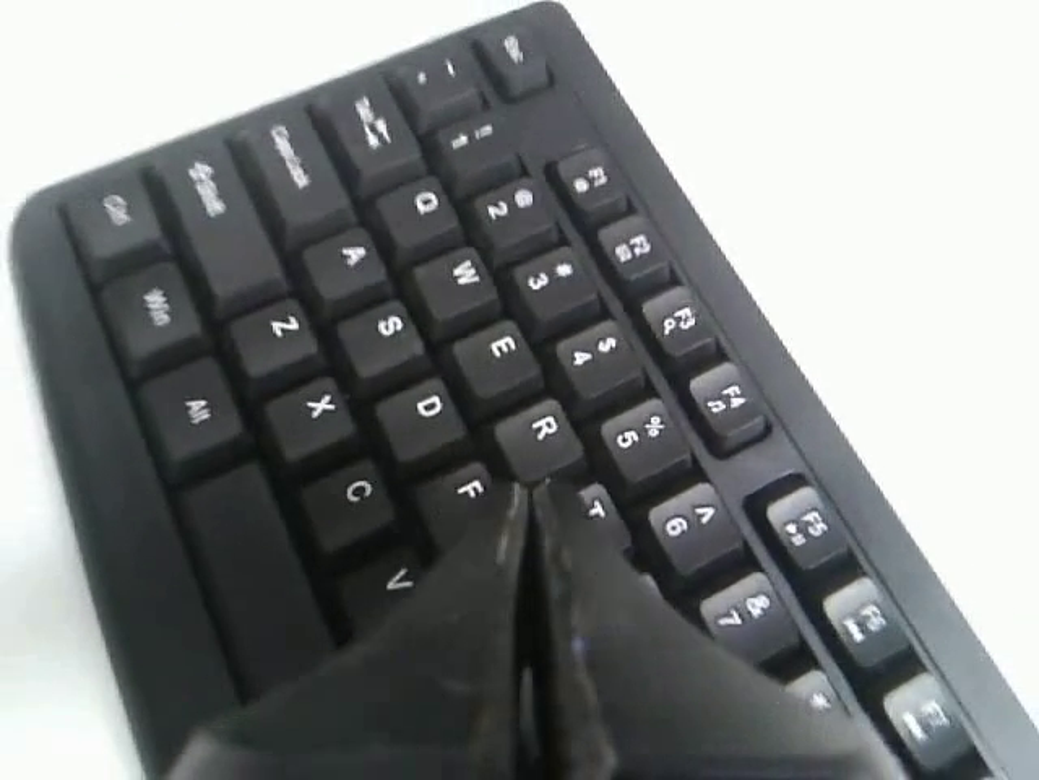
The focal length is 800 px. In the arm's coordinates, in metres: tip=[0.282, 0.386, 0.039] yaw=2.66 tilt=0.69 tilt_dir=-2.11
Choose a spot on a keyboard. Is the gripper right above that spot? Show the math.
Keyboard: pixel (413, 283)
Spot straight below the gripper: (515, 593)
Error right in the picture ≈ -0.022 m
Error up in the picture ≈ 0.062 m
Picture right, in the arm's axes = (cos(yaw), sin(yaw)) = (cos(2.66), sin(2.66)) = (-0.886, 0.463)
Picture up, in the arm's axes = (-sin(yaw), cos(yaw)) = (-0.463, -0.886)
Move = error right * picture right + error up * picture up = -0.022 * (-0.886, 0.463) + 0.062 * (-0.463, -0.886) = (-0.009, -0.065) m
New position = tip + move = (0.282, 0.386) + (-0.009, -0.065) = (0.273, 0.321) m
Distance to move = sqrt((-0.009)^2 + (-0.065)^2) = 0.066 m
Lined up (within 0.02 m)? 0.066 >= 0.02, so no
